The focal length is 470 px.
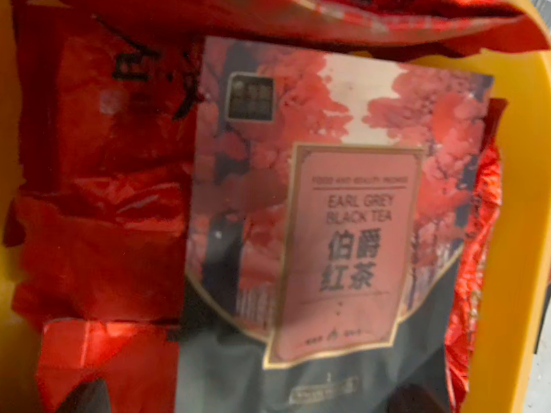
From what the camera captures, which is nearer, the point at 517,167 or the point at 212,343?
the point at 212,343

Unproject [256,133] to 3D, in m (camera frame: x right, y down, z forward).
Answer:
(-0.004, -0.014, 0.095)

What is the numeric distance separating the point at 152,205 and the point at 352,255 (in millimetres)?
48

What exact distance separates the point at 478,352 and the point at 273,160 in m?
0.099

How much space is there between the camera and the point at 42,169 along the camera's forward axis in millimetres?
105

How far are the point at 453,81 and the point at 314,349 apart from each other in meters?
0.070

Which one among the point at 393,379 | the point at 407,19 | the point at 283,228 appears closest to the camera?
the point at 407,19

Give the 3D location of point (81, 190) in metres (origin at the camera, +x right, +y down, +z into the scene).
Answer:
(-0.038, -0.003, 0.091)

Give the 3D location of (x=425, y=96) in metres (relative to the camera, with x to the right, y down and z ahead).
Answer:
(0.036, -0.025, 0.114)

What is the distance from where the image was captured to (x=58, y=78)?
102 mm

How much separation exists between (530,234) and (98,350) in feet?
0.398

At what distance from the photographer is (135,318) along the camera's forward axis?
114 millimetres

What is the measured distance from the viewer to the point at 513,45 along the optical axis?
10.8 centimetres

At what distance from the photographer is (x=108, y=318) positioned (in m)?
0.113

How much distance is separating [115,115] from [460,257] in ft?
0.324

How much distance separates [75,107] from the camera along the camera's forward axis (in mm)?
105

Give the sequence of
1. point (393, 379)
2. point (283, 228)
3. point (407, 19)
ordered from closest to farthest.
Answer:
point (407, 19) < point (283, 228) < point (393, 379)

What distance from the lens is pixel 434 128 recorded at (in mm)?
116

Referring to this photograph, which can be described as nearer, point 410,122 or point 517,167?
point 410,122

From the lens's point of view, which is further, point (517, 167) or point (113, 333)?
point (517, 167)

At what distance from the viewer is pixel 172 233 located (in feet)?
0.316

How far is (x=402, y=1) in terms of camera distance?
87mm

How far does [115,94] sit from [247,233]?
0.145ft
